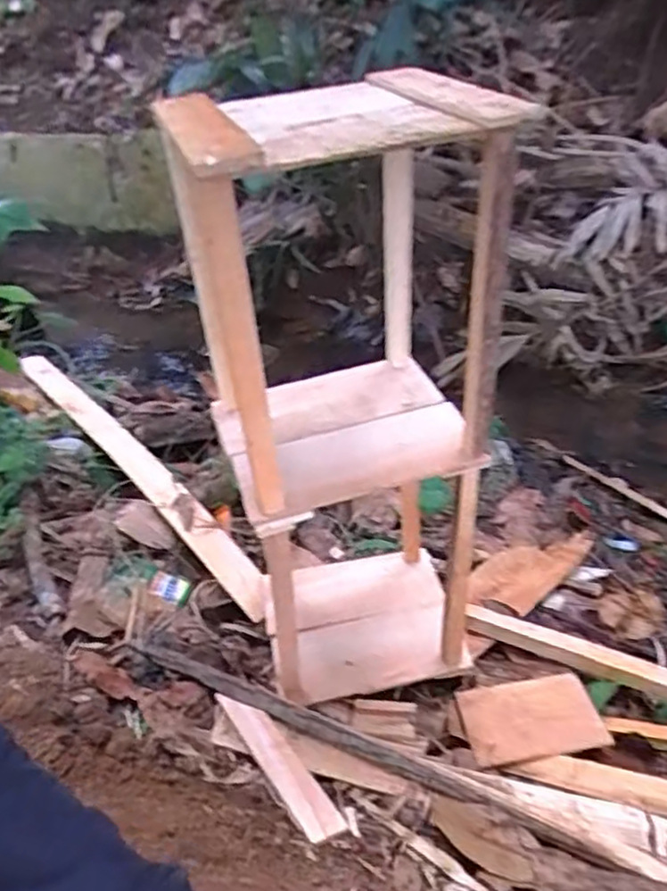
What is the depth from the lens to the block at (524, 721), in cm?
78.1
